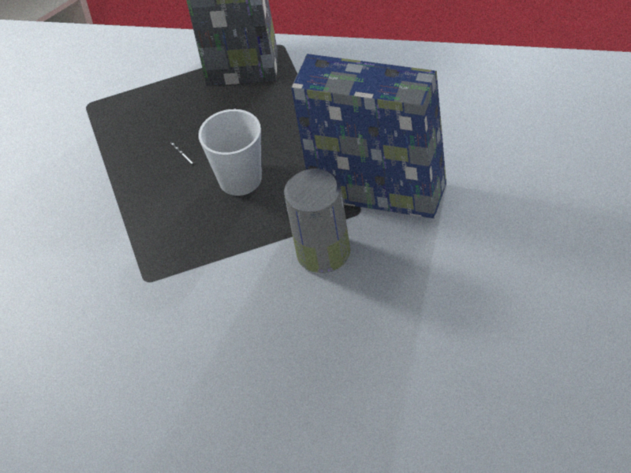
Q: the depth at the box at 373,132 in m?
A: ~1.96 m
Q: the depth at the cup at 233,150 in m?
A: ~2.12 m
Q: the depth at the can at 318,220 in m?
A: ~1.93 m
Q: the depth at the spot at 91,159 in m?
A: ~2.18 m
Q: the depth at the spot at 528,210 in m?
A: ~2.04 m
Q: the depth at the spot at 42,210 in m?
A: ~2.13 m
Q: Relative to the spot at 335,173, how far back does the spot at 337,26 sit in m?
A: ~1.55 m
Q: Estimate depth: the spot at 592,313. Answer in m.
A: ~1.92 m
